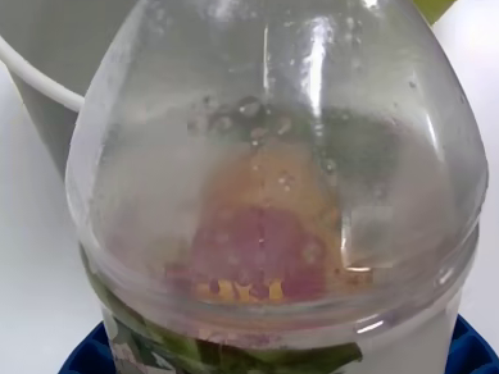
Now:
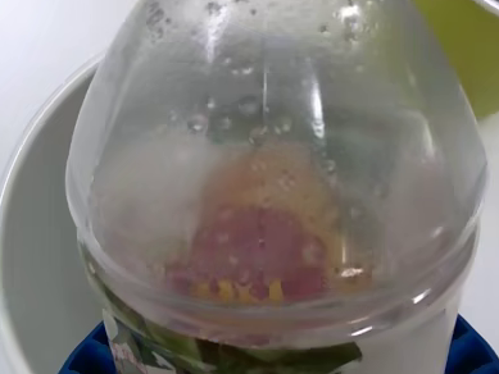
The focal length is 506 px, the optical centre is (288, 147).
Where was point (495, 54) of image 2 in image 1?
out of view
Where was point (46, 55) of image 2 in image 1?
out of view
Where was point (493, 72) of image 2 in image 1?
out of view
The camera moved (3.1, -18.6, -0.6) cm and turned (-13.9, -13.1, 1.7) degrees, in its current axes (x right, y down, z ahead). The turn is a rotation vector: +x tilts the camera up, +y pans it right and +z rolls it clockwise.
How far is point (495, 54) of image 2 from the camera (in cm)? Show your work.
In image 1: out of view, so can't triangulate
Depth by eye: about 30.4 cm
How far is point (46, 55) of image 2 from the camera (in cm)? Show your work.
In image 1: out of view, so can't triangulate
Depth by eye: about 45.4 cm
